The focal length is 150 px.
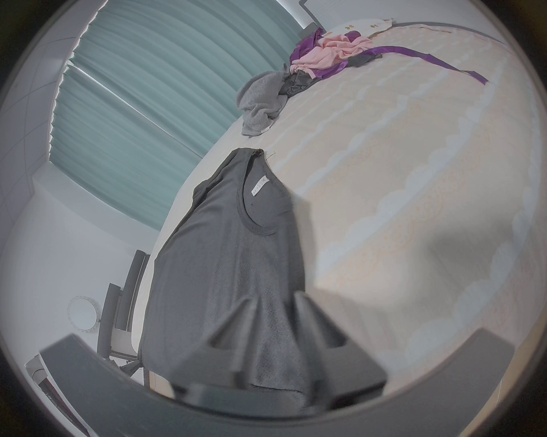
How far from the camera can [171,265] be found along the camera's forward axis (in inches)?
13.36

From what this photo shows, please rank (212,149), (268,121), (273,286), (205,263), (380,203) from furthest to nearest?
1. (212,149)
2. (268,121)
3. (205,263)
4. (273,286)
5. (380,203)

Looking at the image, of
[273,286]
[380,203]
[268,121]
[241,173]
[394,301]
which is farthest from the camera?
[268,121]

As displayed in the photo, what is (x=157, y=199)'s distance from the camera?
1.813 m

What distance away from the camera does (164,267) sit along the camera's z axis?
386 mm

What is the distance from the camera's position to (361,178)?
0.364 feet

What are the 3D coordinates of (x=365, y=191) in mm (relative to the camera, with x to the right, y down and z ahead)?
(73, -22, 104)

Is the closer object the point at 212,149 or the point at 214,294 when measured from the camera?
the point at 214,294

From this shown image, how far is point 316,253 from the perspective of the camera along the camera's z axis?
0.357ft

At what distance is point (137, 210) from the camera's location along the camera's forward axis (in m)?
1.866

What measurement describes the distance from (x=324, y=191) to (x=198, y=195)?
34.5 cm

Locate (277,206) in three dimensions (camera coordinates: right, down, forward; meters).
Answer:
(0.005, -0.014, 0.162)

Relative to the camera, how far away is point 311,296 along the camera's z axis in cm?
9.5

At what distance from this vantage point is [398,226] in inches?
3.02

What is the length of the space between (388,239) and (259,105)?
1.250 feet

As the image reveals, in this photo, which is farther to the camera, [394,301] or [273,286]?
[273,286]

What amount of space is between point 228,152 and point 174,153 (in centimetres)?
144.5

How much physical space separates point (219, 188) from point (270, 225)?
0.232 meters

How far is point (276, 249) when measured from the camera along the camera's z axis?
13.4 cm

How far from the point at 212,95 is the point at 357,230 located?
5.472ft

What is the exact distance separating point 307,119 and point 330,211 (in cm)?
19.9

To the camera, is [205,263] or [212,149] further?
[212,149]

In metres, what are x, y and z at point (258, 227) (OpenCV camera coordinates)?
(-0.016, 0.010, 0.166)
